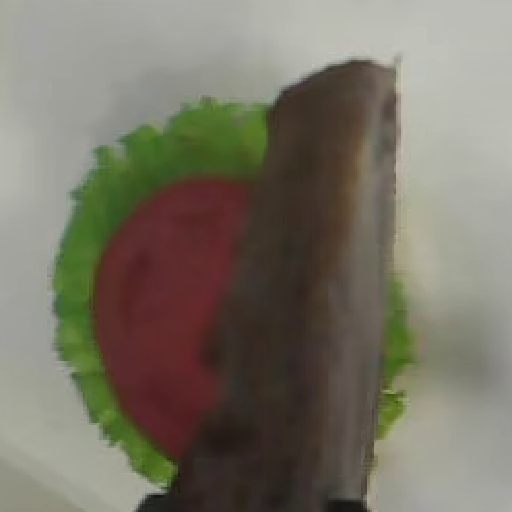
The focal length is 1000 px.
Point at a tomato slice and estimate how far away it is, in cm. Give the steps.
Location: (164, 273)
Opposite edges: (140, 428), (181, 182)
Span in the image = sqrt((181 - 140)^2 + (428 - 182)^2) = 249 px
Actual span ≈ 7.4 cm
Depth = focal length * actual span / span in the image = 1000 * 7.4 / 249 = 29.7 cm
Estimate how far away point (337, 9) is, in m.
0.27
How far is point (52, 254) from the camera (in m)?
0.33
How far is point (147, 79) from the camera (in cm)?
30.4
